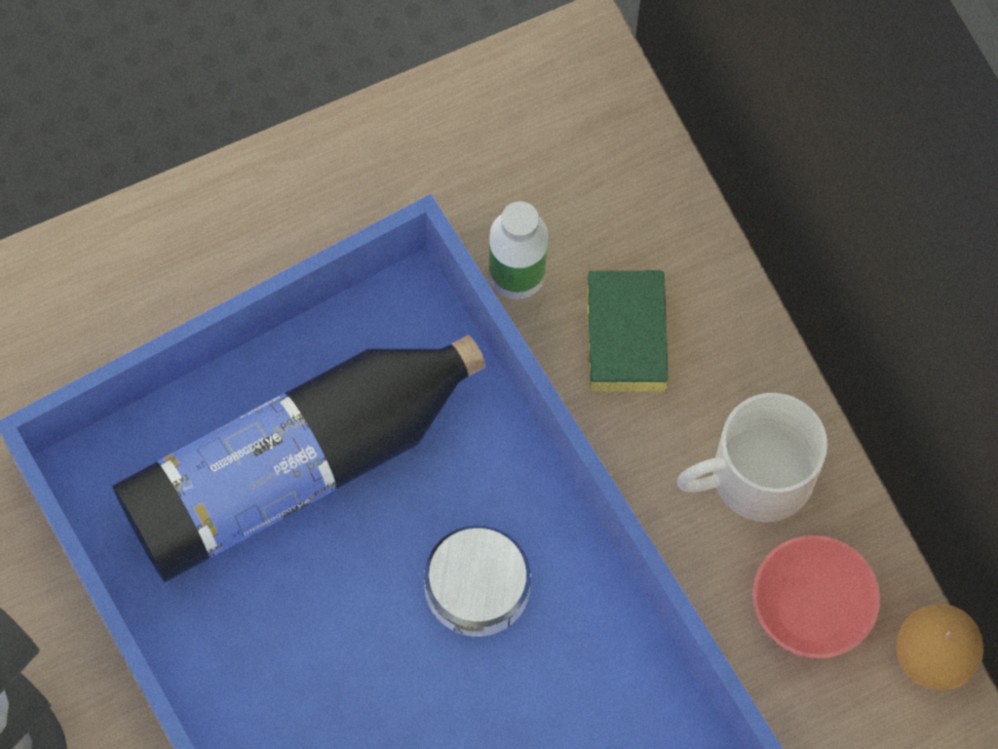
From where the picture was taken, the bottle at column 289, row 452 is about 2.11 m away.
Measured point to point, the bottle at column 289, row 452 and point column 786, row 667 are 0.43 m apart.
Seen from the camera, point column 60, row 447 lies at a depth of 2.20 m.
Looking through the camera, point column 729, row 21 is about 2.22 m away.
